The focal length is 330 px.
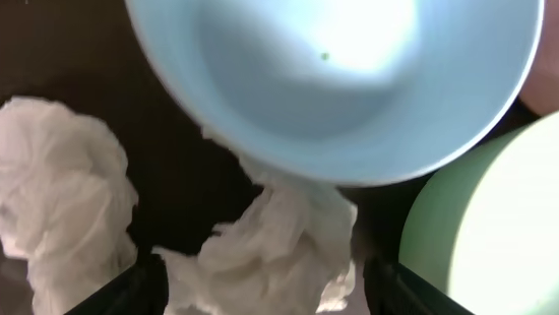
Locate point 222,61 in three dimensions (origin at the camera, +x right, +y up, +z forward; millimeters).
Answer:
(-22, 36, 123)

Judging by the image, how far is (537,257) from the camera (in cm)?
14.6

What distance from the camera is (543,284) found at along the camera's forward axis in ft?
0.483

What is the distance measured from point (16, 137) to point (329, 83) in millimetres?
107

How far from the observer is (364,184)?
0.087m

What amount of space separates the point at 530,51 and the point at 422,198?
5.8 cm

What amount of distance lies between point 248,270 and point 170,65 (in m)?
0.062

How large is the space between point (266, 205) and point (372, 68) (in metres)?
0.074

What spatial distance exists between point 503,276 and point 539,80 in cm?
8.2

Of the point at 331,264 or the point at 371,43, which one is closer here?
the point at 331,264

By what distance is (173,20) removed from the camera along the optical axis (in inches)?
3.73

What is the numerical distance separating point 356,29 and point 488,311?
0.129 m

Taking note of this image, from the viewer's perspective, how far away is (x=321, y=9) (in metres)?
0.133

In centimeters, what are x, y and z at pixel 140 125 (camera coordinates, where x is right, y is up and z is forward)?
(-5.2, 1.2, 12.1)

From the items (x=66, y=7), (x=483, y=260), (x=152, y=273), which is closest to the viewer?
(x=152, y=273)

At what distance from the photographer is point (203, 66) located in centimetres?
11.7

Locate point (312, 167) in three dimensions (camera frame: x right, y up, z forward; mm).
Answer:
(9, -3, 91)

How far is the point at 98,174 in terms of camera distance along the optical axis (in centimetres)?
9.4

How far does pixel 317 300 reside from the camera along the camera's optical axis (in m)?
0.099

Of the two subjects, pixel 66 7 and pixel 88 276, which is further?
pixel 66 7

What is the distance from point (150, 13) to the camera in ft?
0.264

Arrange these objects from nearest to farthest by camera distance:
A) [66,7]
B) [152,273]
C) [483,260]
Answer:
[152,273] < [66,7] < [483,260]

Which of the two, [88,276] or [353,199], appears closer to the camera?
[88,276]
